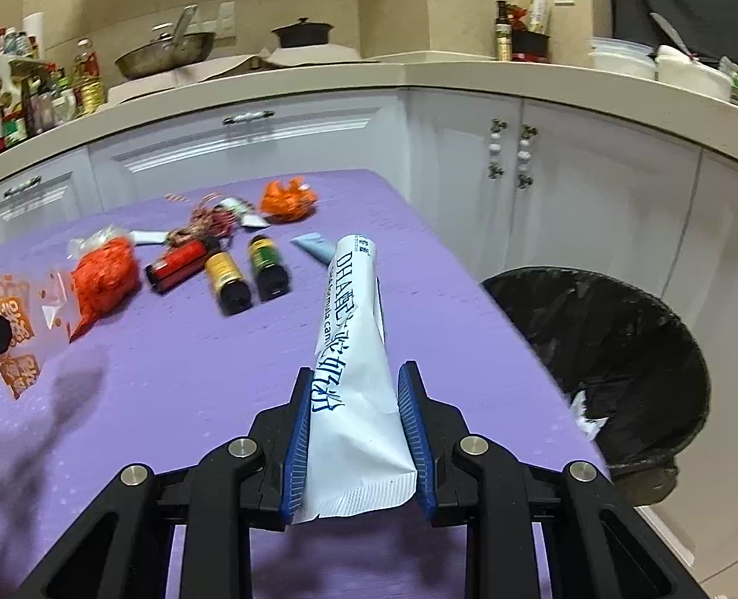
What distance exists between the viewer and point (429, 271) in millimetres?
262

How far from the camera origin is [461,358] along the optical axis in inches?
7.41

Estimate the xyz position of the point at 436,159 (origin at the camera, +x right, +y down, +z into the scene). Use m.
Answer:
(0.171, -0.347, 0.852)

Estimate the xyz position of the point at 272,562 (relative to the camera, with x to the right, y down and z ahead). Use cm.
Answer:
(-3.4, 9.6, 10.4)

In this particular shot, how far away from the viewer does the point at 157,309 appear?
236mm

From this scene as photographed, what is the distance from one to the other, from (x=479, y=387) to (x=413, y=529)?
0.079 metres

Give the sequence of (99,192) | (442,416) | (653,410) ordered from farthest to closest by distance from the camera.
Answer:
(99,192) > (653,410) > (442,416)

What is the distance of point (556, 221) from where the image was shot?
574 millimetres

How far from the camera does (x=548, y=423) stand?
0.490 ft

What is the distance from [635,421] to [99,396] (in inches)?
19.89

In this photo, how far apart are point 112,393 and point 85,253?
0.167 m

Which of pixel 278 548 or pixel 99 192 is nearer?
pixel 278 548

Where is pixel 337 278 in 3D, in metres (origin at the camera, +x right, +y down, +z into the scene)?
(-0.014, -0.009, 0.157)

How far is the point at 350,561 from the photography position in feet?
0.346

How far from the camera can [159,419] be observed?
15.6 centimetres

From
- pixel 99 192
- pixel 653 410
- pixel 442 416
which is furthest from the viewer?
pixel 99 192

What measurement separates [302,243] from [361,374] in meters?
0.192

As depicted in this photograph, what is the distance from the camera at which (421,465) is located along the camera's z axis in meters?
0.081

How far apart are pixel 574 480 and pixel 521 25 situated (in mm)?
1245

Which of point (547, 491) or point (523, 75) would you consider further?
point (523, 75)

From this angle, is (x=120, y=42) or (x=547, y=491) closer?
(x=547, y=491)

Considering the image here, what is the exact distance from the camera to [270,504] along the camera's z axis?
6.6 cm

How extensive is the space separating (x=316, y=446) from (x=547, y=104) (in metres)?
0.625
